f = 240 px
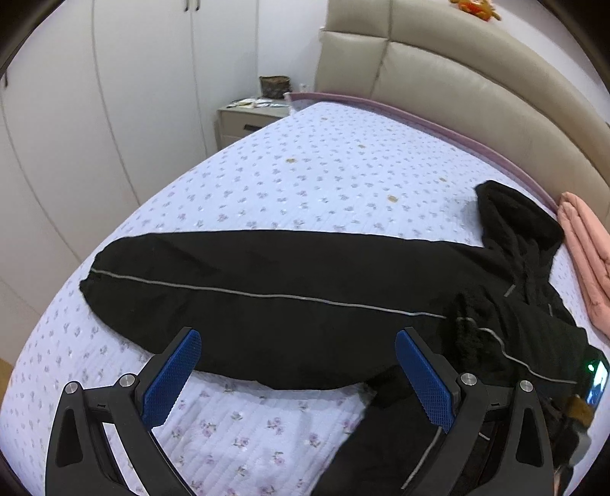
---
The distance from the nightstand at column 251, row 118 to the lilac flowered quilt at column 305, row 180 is 88cm.
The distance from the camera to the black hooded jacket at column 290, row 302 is 25cm.
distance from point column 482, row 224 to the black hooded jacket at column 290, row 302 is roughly 46cm
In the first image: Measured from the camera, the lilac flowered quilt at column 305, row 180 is 44cm away.
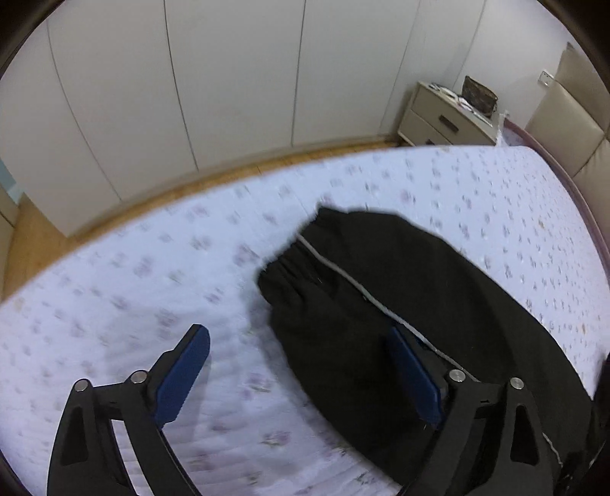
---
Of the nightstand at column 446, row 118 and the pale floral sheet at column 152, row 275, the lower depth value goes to the pale floral sheet.
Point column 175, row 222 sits 18cm from the camera.
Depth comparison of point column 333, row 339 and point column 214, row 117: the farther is point column 214, row 117.
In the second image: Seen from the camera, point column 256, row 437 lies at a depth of 11cm.
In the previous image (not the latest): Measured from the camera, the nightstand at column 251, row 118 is 105cm away.
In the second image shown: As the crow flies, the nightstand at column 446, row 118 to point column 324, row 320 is 114cm.
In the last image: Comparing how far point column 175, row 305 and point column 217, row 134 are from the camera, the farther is point column 217, row 134.
